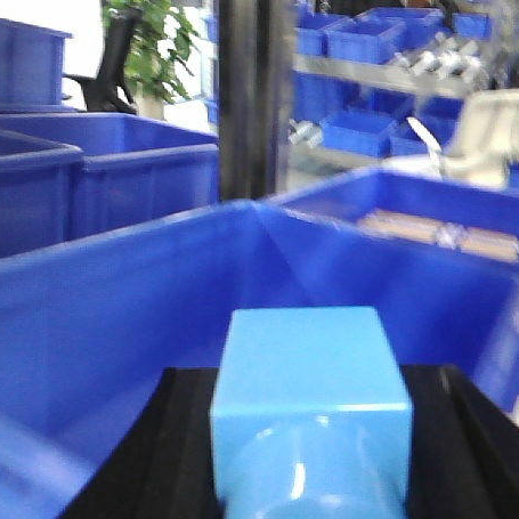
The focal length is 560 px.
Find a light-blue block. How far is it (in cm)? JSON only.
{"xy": [313, 410], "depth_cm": 9.0}
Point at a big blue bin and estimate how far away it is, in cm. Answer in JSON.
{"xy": [62, 335], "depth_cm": 43.1}
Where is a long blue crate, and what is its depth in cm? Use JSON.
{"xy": [1, 65], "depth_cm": 112.1}
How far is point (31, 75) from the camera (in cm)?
119.9
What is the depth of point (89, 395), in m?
0.471
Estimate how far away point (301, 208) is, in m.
0.752
